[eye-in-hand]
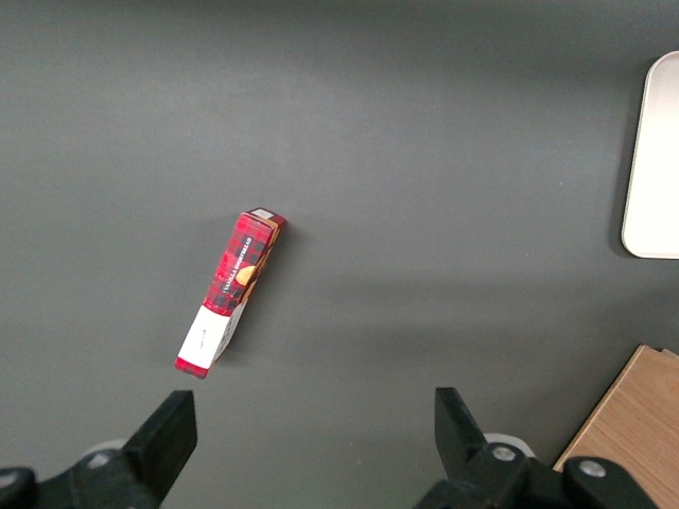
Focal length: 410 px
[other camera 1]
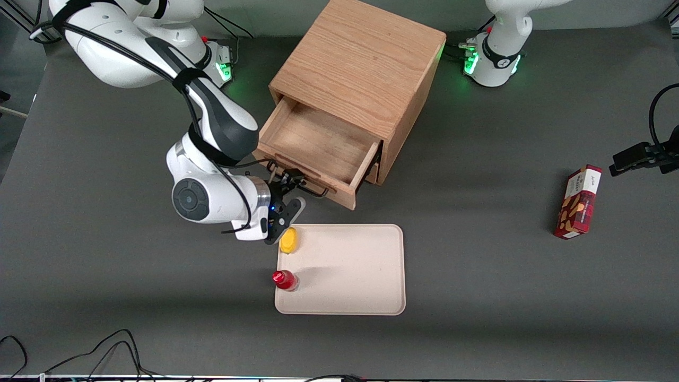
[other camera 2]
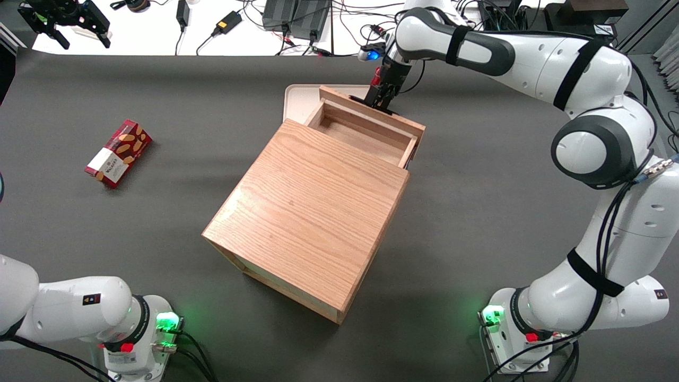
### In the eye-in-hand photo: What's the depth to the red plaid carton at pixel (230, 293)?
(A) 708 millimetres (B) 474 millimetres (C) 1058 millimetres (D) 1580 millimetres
B

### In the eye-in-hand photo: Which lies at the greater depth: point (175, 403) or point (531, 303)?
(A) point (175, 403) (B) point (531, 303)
B

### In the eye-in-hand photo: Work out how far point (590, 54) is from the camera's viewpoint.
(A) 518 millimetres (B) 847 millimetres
A

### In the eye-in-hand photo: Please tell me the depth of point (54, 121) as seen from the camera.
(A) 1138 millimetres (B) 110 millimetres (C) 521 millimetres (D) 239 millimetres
C

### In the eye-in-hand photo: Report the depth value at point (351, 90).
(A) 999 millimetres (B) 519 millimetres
B

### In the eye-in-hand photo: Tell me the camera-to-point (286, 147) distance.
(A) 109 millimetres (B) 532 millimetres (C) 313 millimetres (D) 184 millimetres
B

